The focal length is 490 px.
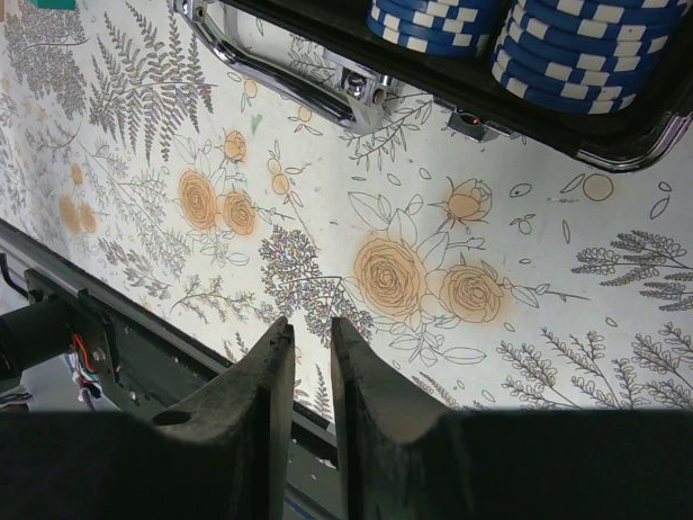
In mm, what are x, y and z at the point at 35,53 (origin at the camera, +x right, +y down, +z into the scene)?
(-262, -174, 391)

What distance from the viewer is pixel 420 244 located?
0.218m

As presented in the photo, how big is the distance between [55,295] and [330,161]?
1.362 ft

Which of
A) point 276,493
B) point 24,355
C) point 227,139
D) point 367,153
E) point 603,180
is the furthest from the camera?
point 24,355

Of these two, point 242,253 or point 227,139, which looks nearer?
point 227,139

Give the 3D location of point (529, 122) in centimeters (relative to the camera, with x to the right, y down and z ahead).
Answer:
(5.1, -3.9, 14.1)

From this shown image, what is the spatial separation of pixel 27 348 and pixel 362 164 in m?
0.429

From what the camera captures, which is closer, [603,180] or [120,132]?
[603,180]

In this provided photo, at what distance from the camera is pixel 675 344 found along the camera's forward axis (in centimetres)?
16.9

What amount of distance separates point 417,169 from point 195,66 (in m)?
0.153

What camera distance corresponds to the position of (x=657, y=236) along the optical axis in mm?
162

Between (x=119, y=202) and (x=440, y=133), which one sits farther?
(x=119, y=202)

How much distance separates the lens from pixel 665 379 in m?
0.174

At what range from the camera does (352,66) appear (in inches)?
6.85

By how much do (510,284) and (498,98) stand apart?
81 mm

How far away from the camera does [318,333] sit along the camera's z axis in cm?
27.7

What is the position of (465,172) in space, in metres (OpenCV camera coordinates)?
(0.046, -0.034, 0.195)

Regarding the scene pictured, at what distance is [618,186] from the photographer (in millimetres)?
165

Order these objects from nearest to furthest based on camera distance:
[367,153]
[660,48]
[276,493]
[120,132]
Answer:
[276,493]
[660,48]
[367,153]
[120,132]

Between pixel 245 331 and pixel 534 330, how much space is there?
0.621 feet

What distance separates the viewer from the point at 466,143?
0.628ft

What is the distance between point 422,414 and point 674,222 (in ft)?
0.425

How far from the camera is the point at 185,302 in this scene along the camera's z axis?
0.360 metres
